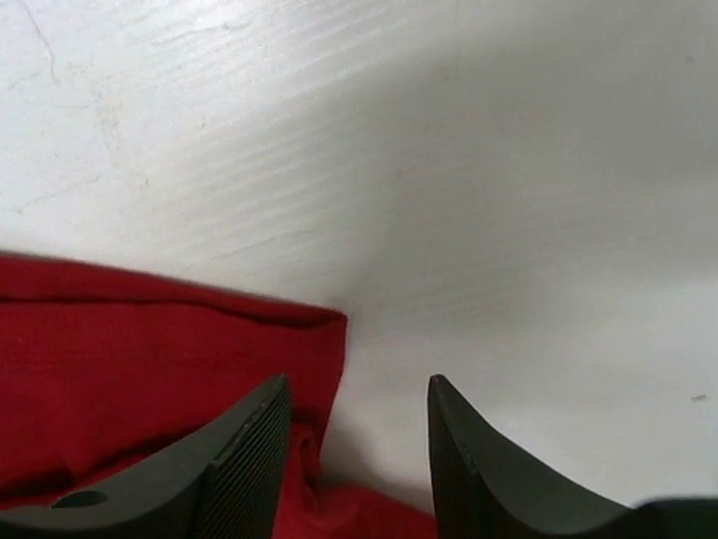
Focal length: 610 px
Question: Can you tell if the surface at column 309, row 122 is closer to the camera than the surface at column 405, row 284?
Answer: Yes.

Question: How far is the surface at column 714, row 187 away from the surface at column 405, row 284, in cm?
Answer: distance from the surface at column 714, row 187 to the surface at column 405, row 284 is roughly 7.8 cm

Question: At what distance from the camera does the surface at column 572, row 133 appear, in cm?
Answer: Seen from the camera, the surface at column 572, row 133 lies at a depth of 13.7 cm.

Question: Give me the difference in range between the surface at column 707, row 290 and the surface at column 53, row 63, the first being farther. [cm]
Answer: From the viewpoint, the surface at column 707, row 290 is farther than the surface at column 53, row 63 by approximately 2.5 cm.

Question: Quick one: depth of the surface at column 201, row 175, in cm?
Answer: The depth of the surface at column 201, row 175 is 14.7 cm.

Question: Could you estimate how far the surface at column 714, row 187 is from the camera, in cm?
Answer: Measured from the camera, the surface at column 714, row 187 is 14.3 cm away.

Question: how far away is the surface at column 707, row 290 from the surface at column 309, row 122
[cm]
Answer: The distance from the surface at column 309, row 122 to the surface at column 707, row 290 is 11.3 cm.

Question: Estimate how far the surface at column 572, row 133 lies from the surface at column 53, row 63 in the physical scene. [cm]
Answer: The surface at column 572, row 133 lies at a distance from the surface at column 53, row 63 of about 11.3 cm.

